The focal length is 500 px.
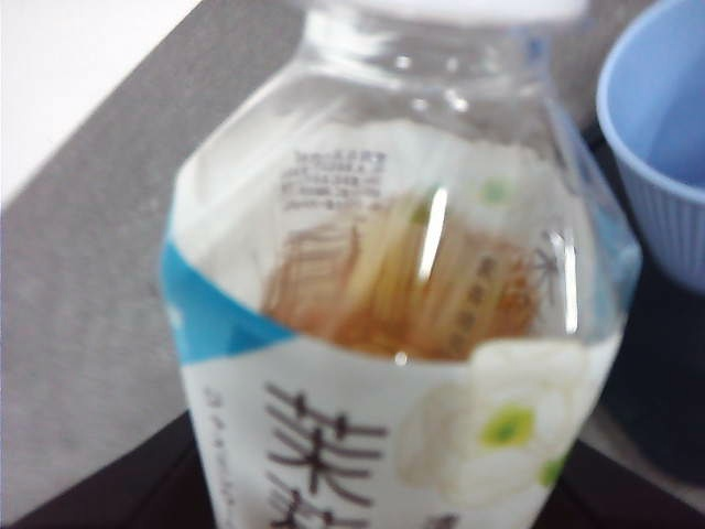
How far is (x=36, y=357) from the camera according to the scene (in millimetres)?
465

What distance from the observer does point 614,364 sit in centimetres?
22.3

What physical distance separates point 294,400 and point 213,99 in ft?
1.534

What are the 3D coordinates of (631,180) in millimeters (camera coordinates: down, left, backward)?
(-26, -83, -155)

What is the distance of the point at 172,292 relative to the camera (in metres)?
0.290

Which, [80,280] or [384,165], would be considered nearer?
[384,165]

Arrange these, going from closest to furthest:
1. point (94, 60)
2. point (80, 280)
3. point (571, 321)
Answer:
point (571, 321), point (80, 280), point (94, 60)

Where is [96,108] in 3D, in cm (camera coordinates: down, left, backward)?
(-17.3, 29.2, -55.4)

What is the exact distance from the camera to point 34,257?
1.754 ft

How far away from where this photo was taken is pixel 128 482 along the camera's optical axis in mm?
76

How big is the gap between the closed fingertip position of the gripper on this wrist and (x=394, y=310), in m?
0.072

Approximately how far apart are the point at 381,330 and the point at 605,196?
0.147 metres

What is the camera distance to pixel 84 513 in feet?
0.227

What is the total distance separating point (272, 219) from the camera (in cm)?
24.6

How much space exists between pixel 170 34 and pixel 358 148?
37.4 centimetres

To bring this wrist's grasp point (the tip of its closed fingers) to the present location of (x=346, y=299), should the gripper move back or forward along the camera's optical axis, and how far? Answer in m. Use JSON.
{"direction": "forward", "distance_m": 0.073}

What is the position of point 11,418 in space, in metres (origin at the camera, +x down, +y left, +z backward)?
(0.138, 0.316, -0.453)

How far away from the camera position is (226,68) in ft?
1.564

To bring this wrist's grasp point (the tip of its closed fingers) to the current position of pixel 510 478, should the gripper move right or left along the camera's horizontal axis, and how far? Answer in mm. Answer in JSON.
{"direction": "right", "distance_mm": 23}

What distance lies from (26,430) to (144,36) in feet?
1.302

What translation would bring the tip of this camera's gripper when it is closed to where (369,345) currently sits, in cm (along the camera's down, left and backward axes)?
(0.0, -0.2, -6.2)

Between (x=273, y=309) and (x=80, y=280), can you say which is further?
(x=80, y=280)

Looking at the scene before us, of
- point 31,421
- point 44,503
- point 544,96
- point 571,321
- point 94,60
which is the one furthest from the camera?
point 94,60

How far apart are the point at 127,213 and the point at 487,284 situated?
1.270 feet

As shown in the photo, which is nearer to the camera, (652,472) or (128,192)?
(652,472)

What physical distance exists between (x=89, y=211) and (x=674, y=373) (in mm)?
514

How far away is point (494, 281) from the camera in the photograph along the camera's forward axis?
0.206 meters
